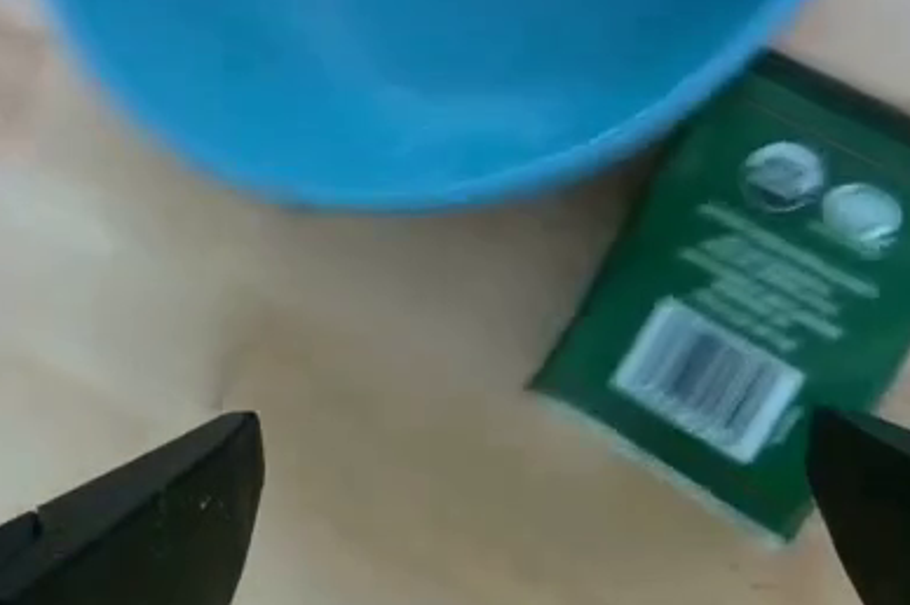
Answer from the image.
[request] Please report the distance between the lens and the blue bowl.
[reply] 185 mm.
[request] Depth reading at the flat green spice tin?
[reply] 140 mm.
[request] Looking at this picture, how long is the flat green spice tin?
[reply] 79 mm.
